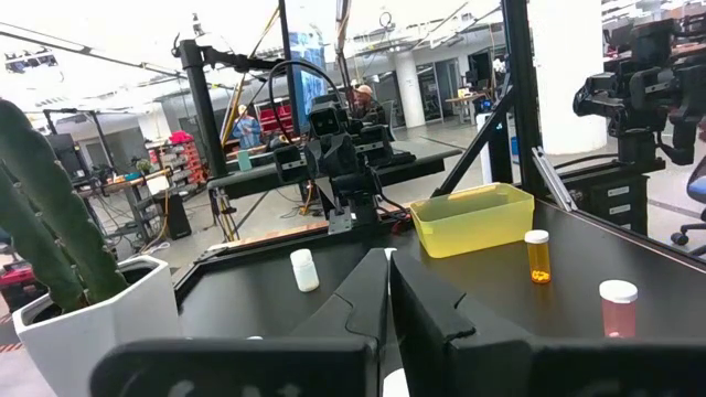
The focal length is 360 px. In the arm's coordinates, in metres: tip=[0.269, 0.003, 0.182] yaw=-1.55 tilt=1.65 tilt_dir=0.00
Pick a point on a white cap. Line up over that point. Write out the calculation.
White cap: pixel (616, 290)
Going straight down, the gripper lands: below the picture
Error right in the picture ≈ 0.187 m
Error up in the picture ≈ 0.172 m
Picture right, in the arm's axes = (cos(yaw), sin(yaw)) = (cos(-1.55), sin(-1.55)) = (0.021, -1.000)
Picture up, in the arm's axes = (-sin(yaw), cos(yaw)) = (1.000, 0.021)
Move = error right × picture right + error up × picture up = 0.187 × (0.021, -1.000) + 0.172 × (1.000, 0.021) = (0.176, -0.183) m
Goal = tip + move = (0.269, 0.003) + (0.176, -0.183) = (0.445, -0.180) m
Length of the move = √(0.176² + (-0.183)²) = 0.254 m
Lined up already (within 0.02 m)? 0.254 ≥ 0.02, so no
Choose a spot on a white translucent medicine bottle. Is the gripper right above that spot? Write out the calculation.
White translucent medicine bottle: pixel (300, 269)
Going straight down, the gripper lands: below the picture
Error right in the picture ≈ -0.110 m
Error up in the picture ≈ 0.308 m
Picture right, in the arm's axes = (cos(yaw), sin(yaw)) = (cos(-1.55), sin(-1.55)) = (0.021, -1.000)
Picture up, in the arm's axes = (-sin(yaw), cos(yaw)) = (1.000, 0.021)
Move = error right × picture right + error up × picture up = -0.110 × (0.021, -1.000) + 0.308 × (1.000, 0.021) = (0.306, 0.116) m
Goal = tip + move = (0.269, 0.003) + (0.306, 0.116) = (0.575, 0.119) m
Length of the move = √(0.306² + 0.116²) = 0.327 m
Lined up (within 0.02 m)? 0.327 ≥ 0.02, so no
